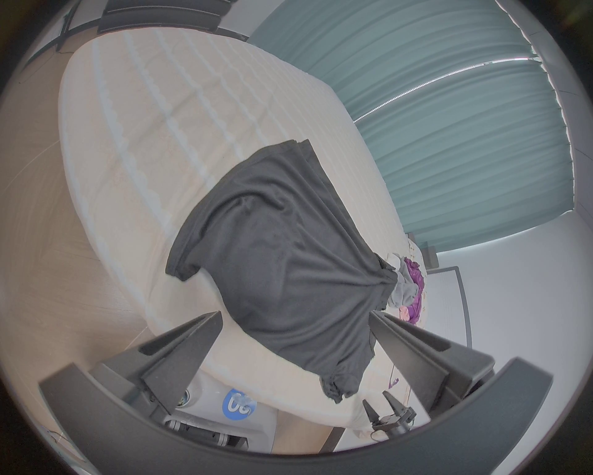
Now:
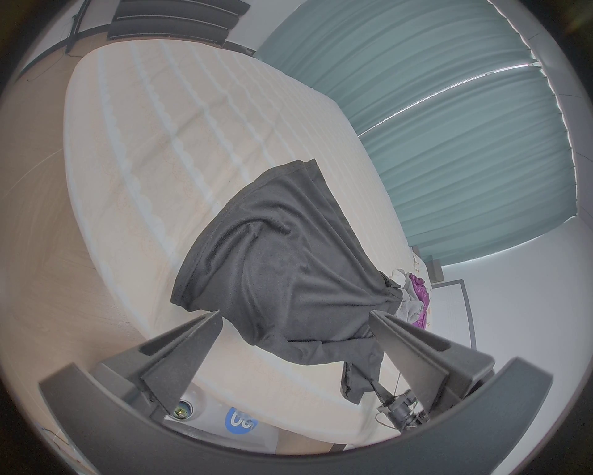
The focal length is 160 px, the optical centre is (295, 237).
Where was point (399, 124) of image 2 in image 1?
[396, 110]
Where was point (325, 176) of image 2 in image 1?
[319, 156]
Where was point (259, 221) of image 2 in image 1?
[252, 195]
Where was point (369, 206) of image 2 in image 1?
[364, 189]
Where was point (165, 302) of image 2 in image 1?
[160, 274]
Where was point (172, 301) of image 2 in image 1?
[167, 271]
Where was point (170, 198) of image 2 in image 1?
[165, 173]
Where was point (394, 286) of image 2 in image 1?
[389, 268]
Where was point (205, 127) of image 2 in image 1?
[199, 107]
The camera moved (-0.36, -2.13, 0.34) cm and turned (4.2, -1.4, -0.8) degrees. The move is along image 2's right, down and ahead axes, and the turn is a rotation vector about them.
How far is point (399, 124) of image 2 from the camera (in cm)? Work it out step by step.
In image 1: (396, 110)
Lens distortion: too large to triangulate
Depth ≈ 106.5 cm
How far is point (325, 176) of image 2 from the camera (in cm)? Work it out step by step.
In image 1: (319, 156)
Lens distortion: too large to triangulate
Depth ≈ 42.8 cm
